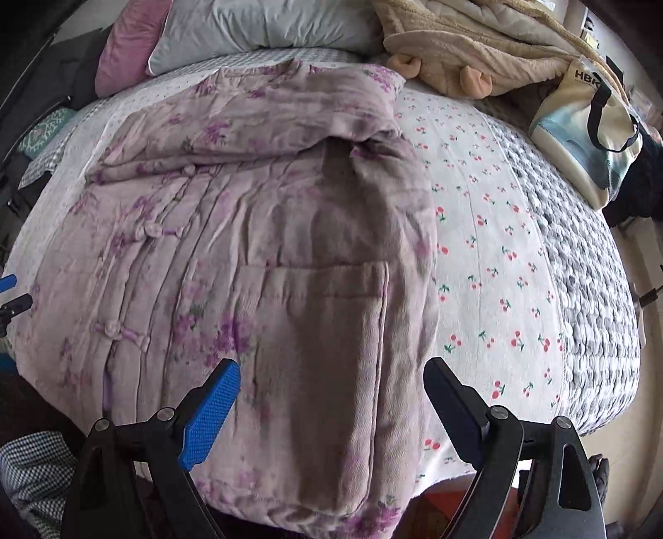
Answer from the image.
Depth to the surface at (413,345), please.
1) 9.7 in
2) 3.1 in
3) 1.8 in
4) 5.5 in
4

which is nearer, the surface at (476,236) or the surface at (287,434)
1) the surface at (287,434)
2) the surface at (476,236)
1

Who's farther from the camera here, the surface at (514,348) or the surface at (294,509)?
1) the surface at (294,509)
2) the surface at (514,348)
2

How far into the scene is the surface at (368,357), counting from the camera?
1) 2.6 in
2) 5.4 in
2

Looking at this photo, what's the depth of the surface at (381,362)?
1) 5.4 in
2) 10.6 in
1

